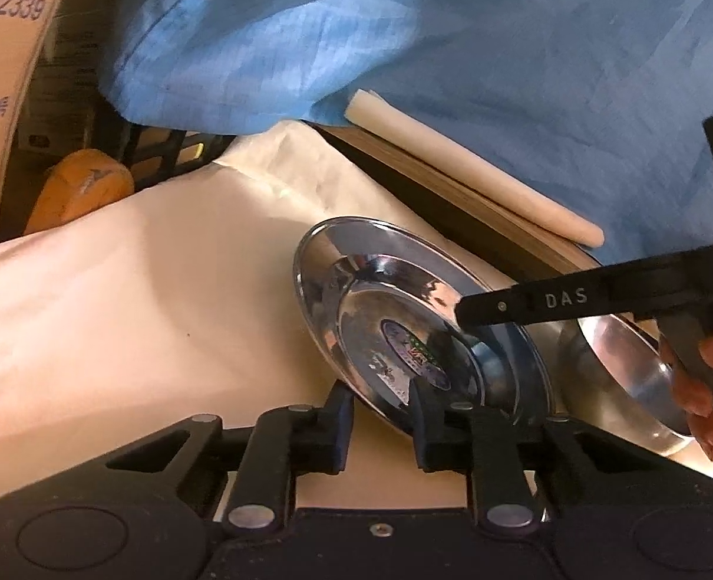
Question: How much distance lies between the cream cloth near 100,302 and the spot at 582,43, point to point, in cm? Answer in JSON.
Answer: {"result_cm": 34.5}

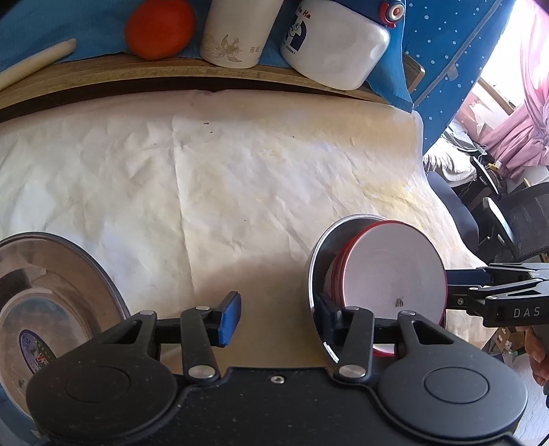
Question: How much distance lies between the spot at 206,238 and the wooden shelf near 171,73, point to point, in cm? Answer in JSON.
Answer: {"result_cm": 16.8}

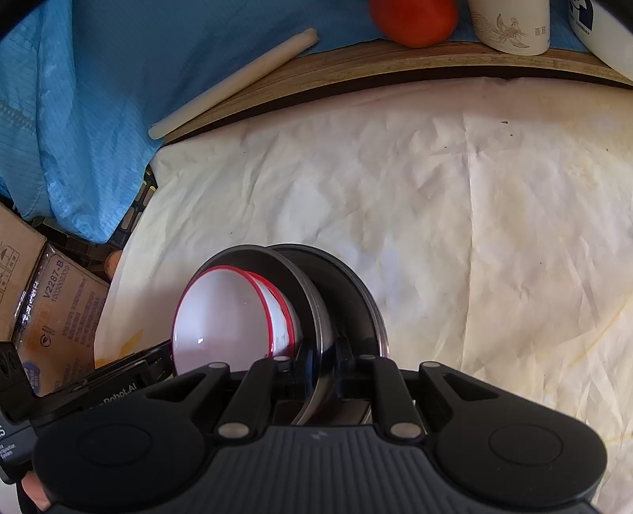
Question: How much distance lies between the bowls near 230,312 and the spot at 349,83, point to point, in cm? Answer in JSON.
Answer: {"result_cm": 23.4}

